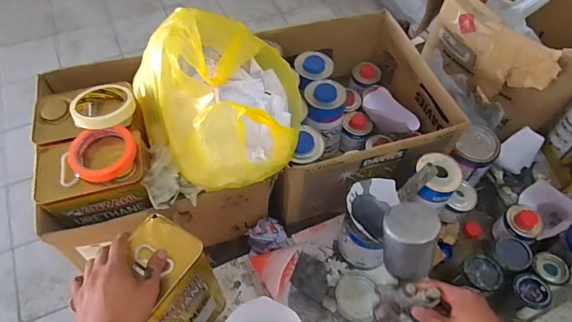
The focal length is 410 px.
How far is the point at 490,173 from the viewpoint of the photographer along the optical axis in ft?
3.23

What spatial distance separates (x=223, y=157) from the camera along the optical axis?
0.63 metres

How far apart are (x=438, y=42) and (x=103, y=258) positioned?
34.14 inches

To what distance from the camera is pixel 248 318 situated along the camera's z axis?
634 mm

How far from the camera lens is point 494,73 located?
0.89 metres

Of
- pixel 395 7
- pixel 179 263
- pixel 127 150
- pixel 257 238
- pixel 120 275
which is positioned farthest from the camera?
pixel 395 7

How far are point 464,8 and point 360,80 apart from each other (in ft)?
0.92

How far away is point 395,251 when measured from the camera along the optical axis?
59.8 cm

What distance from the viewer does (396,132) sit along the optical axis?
36.92 inches

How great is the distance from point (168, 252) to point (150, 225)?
0.173ft

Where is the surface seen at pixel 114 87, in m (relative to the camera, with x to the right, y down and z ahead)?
(-0.301, -0.128, 0.724)

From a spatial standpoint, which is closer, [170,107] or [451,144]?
[170,107]

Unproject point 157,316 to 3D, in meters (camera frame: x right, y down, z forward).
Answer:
(-0.174, 0.211, 0.560)

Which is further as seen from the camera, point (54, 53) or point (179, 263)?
point (54, 53)

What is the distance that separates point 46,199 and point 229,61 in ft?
1.20

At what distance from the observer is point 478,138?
0.88m

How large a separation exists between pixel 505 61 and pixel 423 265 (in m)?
0.51

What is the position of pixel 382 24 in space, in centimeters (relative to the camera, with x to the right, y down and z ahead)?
(23.0, -32.5, 97.8)

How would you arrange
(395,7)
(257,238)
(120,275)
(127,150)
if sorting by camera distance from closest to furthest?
(120,275) → (127,150) → (257,238) → (395,7)

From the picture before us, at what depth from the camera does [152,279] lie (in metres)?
0.54

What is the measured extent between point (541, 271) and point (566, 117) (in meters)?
0.36

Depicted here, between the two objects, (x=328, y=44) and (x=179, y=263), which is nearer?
(x=179, y=263)

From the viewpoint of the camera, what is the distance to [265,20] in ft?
7.86
